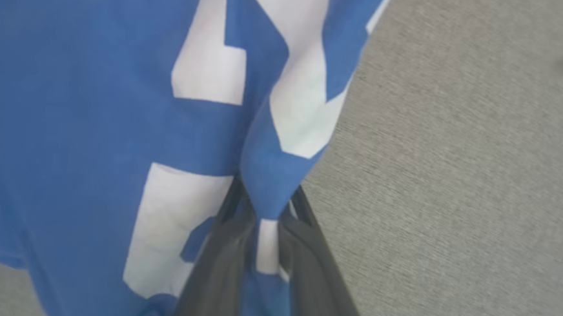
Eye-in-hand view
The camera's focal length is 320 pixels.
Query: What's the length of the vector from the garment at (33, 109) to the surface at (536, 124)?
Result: 26.4 centimetres
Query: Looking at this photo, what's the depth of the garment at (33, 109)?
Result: 12.2 centimetres
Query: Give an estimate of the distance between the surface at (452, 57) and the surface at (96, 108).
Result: 18.8 centimetres
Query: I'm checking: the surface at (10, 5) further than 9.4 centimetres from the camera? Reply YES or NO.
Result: YES
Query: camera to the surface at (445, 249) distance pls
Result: 18.3 centimetres
